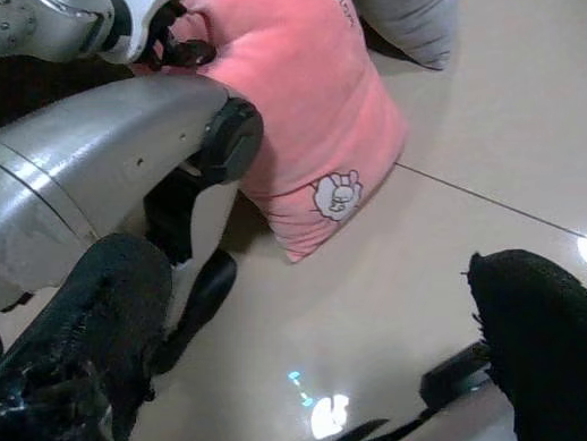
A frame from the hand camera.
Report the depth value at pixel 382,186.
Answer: 27.7 in or so.
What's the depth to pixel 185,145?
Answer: That's 15.7 in.
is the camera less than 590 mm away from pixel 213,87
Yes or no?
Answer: Yes.
